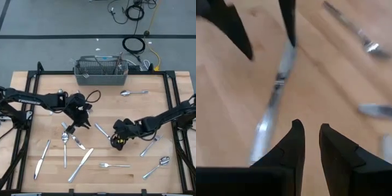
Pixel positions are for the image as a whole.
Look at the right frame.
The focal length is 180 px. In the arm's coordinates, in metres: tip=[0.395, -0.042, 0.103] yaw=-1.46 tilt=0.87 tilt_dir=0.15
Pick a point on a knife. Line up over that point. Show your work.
Knife: pixel (272, 98)
Going straight down, the gripper lands at: (313, 163)
Gap right in the image: about -0.052 m
Gap up in the image: about 0.086 m
Image right, in the arm's axes = (cos(yaw), sin(yaw)) = (cos(-1.46), sin(-1.46)) = (0.111, -0.994)
Image up, in the arm's axes = (-sin(yaw), cos(yaw)) = (0.994, 0.111)
Move = gap right * image right + gap up * image up = -0.052 * (0.111, -0.994) + 0.086 * (0.994, 0.111) = (0.080, 0.061) m
Goal = tip + move = (0.395, -0.042) + (0.080, 0.061) = (0.475, 0.019) m
Length of the move = sqrt(0.080^2 + 0.061^2) = 0.101 m
Lined up before the move (within 0.02 m)? 0.101 >= 0.02, so no
